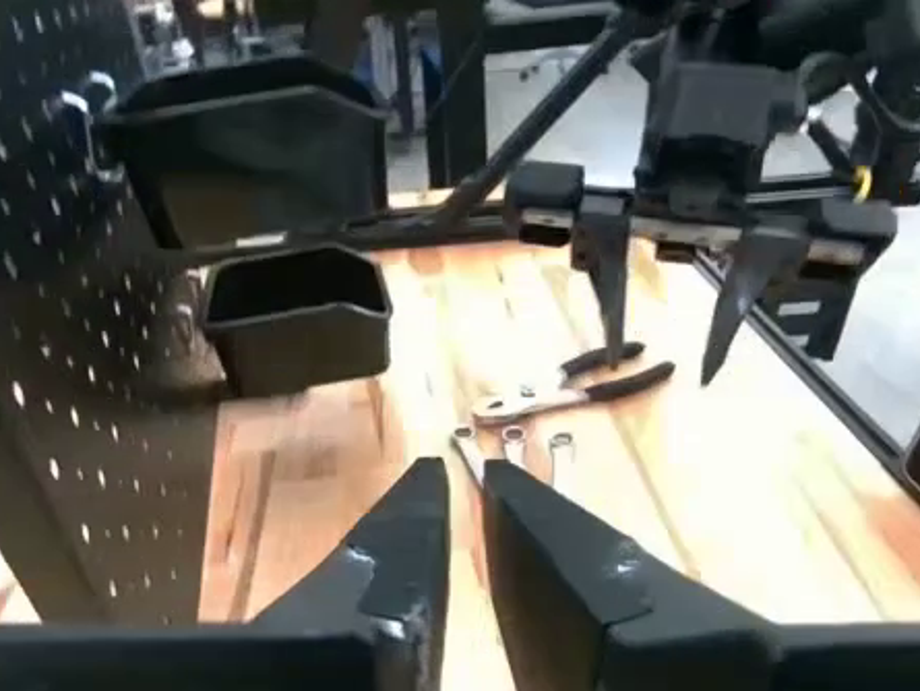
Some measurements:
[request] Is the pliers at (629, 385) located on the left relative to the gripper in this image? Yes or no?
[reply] no
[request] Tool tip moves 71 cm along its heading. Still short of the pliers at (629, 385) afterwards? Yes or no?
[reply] no
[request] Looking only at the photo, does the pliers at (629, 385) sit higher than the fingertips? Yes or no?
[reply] yes
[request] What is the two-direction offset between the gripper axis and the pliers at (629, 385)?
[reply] 13.5 cm right, 10.1 cm down
